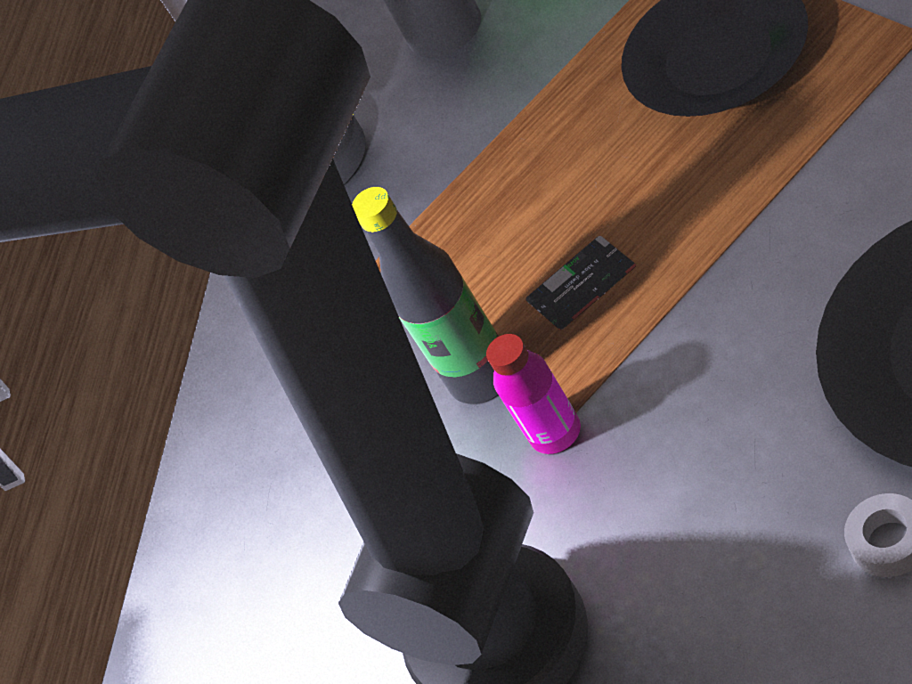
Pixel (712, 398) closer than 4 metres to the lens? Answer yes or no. yes
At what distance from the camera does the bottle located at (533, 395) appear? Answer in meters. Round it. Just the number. 1.6
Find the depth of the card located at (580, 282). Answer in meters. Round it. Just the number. 1.7
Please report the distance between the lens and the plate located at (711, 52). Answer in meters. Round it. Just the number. 1.8
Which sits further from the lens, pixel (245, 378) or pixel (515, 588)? pixel (245, 378)
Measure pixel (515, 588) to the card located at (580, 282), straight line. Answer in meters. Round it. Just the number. 0.3
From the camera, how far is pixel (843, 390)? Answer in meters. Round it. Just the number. 1.5
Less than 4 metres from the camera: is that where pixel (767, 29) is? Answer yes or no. yes
